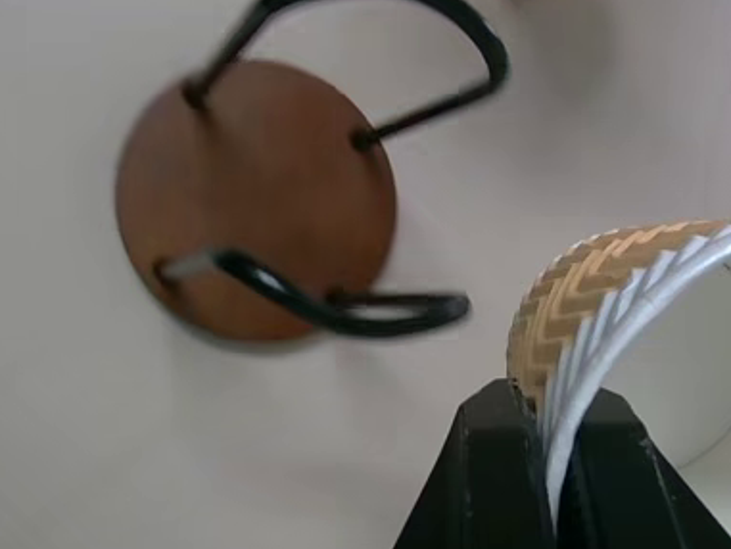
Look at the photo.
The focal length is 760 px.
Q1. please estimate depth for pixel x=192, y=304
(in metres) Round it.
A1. 0.29 metres.

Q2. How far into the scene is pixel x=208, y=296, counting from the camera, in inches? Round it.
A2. 11 inches.

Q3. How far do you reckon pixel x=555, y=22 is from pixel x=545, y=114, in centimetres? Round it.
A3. 5 centimetres.

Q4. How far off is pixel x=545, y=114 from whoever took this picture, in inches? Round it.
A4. 14 inches.

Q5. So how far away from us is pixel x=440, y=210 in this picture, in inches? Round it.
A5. 13 inches.

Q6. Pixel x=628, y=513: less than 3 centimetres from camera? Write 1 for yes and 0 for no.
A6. 0

